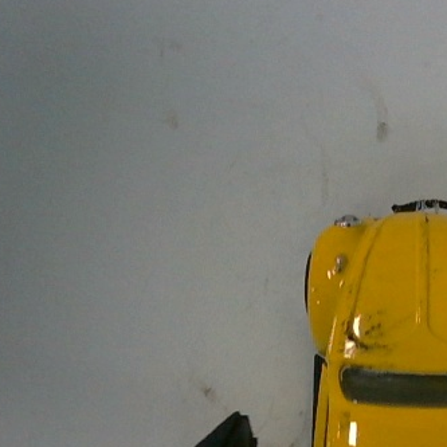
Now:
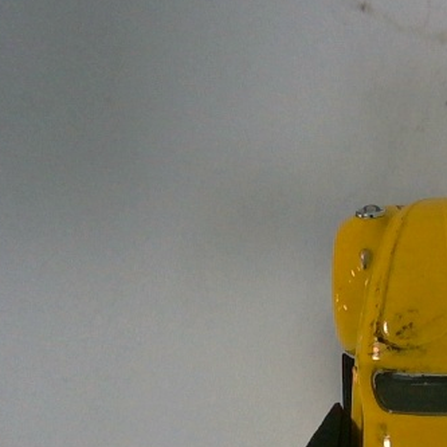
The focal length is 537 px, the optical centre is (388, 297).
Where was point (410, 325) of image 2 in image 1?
moved
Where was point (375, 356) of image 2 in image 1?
moved
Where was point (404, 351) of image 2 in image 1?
moved
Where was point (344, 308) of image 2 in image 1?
moved
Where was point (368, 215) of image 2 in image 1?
moved
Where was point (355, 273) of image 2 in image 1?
moved
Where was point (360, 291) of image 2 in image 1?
moved
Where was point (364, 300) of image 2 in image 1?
moved
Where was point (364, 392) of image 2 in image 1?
moved
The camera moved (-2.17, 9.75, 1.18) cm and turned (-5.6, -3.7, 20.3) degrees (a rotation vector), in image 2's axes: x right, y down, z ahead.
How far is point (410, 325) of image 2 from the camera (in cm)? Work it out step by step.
In image 1: it moved, so can't triangulate
Depth by eye ≈ 9.2 cm
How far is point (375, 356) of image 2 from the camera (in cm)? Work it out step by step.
In image 1: it moved, so can't triangulate
Depth by eye ≈ 9.2 cm
